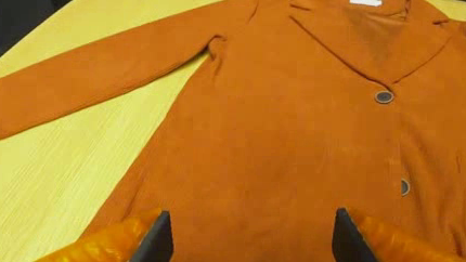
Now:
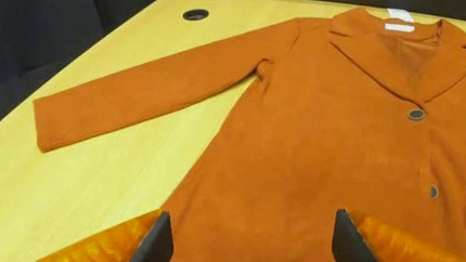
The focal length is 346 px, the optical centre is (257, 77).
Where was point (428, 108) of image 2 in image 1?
[397, 90]
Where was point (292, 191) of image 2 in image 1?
[245, 185]
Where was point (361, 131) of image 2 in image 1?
[322, 116]
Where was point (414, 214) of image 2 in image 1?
[384, 211]
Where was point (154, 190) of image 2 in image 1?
[95, 185]
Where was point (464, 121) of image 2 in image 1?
[436, 105]
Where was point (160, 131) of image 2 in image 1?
[103, 119]
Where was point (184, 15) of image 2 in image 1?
out of view
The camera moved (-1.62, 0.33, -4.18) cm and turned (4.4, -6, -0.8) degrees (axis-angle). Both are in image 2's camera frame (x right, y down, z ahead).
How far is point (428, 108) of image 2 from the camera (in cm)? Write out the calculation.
In image 1: (397, 90)
Lens distortion: too large to triangulate
Estimated depth ≈ 41.2 cm
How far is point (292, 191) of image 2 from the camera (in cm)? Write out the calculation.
In image 1: (245, 185)
Lens distortion: too large to triangulate
Estimated depth ≈ 32.4 cm
